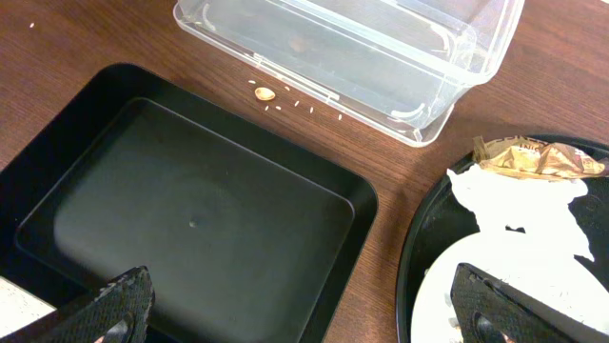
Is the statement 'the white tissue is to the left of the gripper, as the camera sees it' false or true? False
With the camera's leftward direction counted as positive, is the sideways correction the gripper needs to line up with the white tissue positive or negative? Negative
